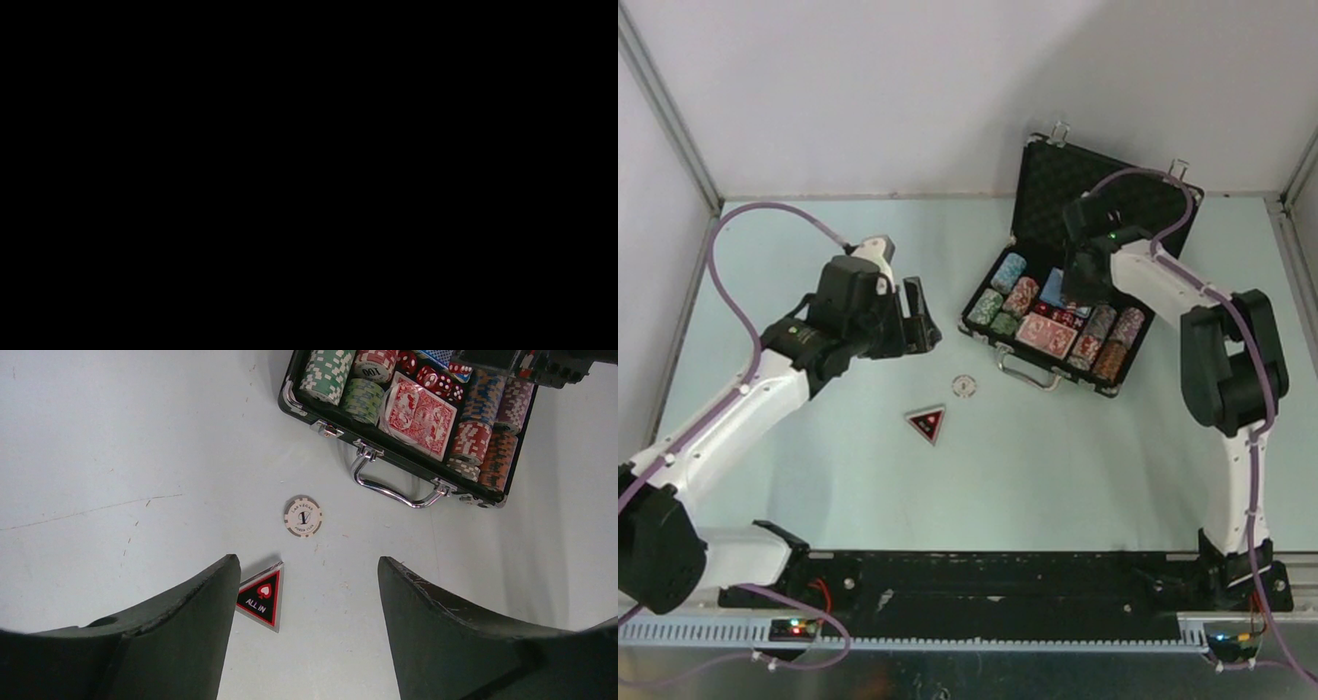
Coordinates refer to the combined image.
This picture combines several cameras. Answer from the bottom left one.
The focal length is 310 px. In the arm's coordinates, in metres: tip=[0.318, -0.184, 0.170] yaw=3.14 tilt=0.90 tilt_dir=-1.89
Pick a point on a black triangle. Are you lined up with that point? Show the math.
Black triangle: pixel (260, 599)
Spot straight below the gripper: (245, 538)
Gap right in the image ≈ 0.014 m
Gap up in the image ≈ -0.059 m
Image right, in the arm's axes = (cos(yaw), sin(yaw)) = (cos(3.14), sin(3.14)) = (-1.000, 0.002)
Image up, in the arm's axes = (-sin(yaw), cos(yaw)) = (-0.002, -1.000)
Move = gap right × image right + gap up × image up = 0.014 × (-1.000, 0.002) + (-0.059) × (-0.002, -1.000) = (-0.014, 0.059) m
New position = tip + move = (0.318, -0.184) + (-0.014, 0.059) = (0.304, -0.125) m
Distance to move = √((-0.014)² + 0.059²) = 0.061 m
Lined up (within 0.02 m)? 0.061 ≥ 0.02, so no
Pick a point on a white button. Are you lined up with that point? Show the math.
White button: pixel (304, 516)
Spot straight below the gripper: (245, 538)
Gap right in the image ≈ 0.060 m
Gap up in the image ≈ 0.020 m
Image right, in the arm's axes = (cos(yaw), sin(yaw)) = (cos(3.14), sin(3.14)) = (-1.000, 0.002)
Image up, in the arm's axes = (-sin(yaw), cos(yaw)) = (-0.002, -1.000)
Move = gap right × image right + gap up × image up = 0.060 × (-1.000, 0.002) + 0.020 × (-0.002, -1.000) = (-0.060, -0.020) m
New position = tip + move = (0.318, -0.184) + (-0.060, -0.020) = (0.258, -0.204) m
Distance to move = √((-0.060)² + (-0.020)²) = 0.063 m
Lined up (within 0.02 m)? 0.063 ≥ 0.02, so no
